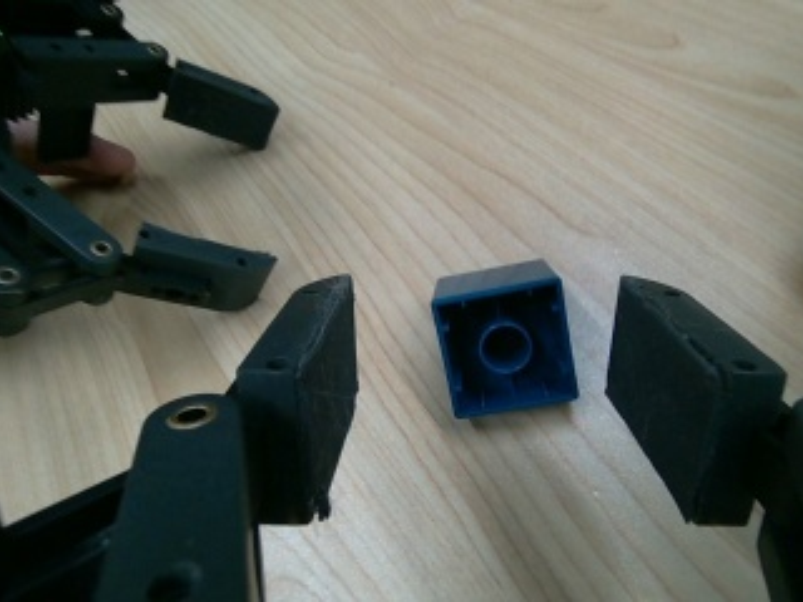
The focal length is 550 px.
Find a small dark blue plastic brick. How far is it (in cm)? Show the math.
Location: (498, 307)
Edges: (442, 349), (565, 328)
Apparent size = sqrt((565 - 442)**2 + (349 - 328)**2) = 125 px
Actual size ~ 3.1 cm
Depth = focal length * actual size / apparent size = 550 * 3.1 / 125 = 13.6 cm
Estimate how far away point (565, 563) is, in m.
0.123
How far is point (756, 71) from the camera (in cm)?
19.9
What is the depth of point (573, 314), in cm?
15.8
